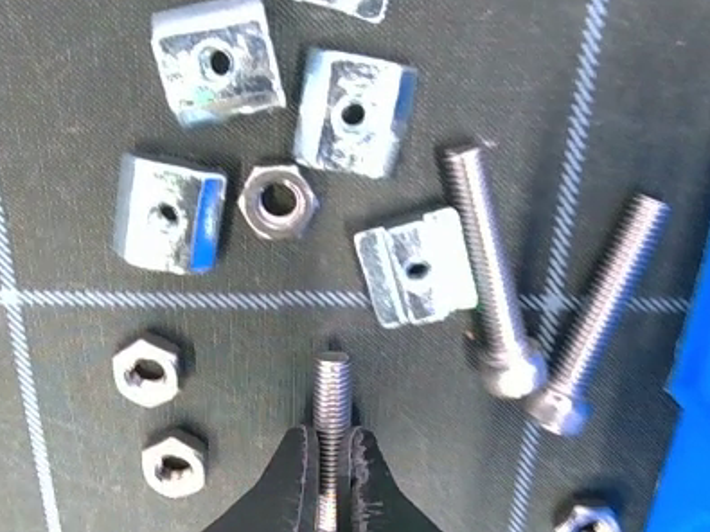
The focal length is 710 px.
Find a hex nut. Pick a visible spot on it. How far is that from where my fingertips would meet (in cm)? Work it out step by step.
Where the fingertips would meet: pixel (331, 449), depth ≈ 14.9 cm
Hex nut: pixel (171, 459), depth ≈ 15.6 cm
Forward = object depth - fingertip depth = 15.6 - 14.9 = 0.7 cm
Right of the fingertips ≈ -3.5 cm
Down from the fingertips ≈ 0.3 cm
Total distance = √(forward² + right² + down²) = √(0.7² + (-3.5)² + 0.3²) = 3.6 cm
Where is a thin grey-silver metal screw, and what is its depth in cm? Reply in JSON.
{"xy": [331, 365], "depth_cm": 14.3}
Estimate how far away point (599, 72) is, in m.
0.12
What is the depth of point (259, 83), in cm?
11.6
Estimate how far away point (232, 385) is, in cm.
14.9
